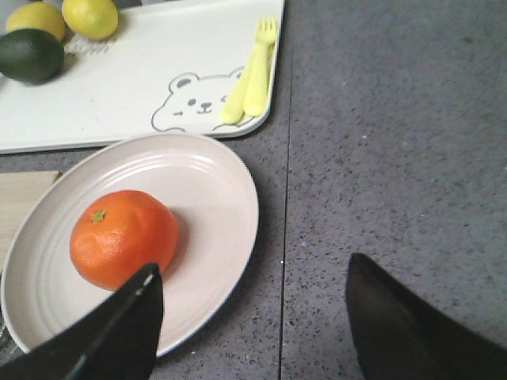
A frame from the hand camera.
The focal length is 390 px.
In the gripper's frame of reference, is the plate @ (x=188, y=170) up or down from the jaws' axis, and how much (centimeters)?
4.1 cm down

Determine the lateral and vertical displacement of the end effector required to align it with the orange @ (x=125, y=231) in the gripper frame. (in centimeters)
8.4 cm left and 4.7 cm down

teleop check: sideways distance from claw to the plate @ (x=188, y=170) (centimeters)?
5.9 cm left

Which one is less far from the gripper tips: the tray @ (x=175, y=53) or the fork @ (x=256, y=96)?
the fork

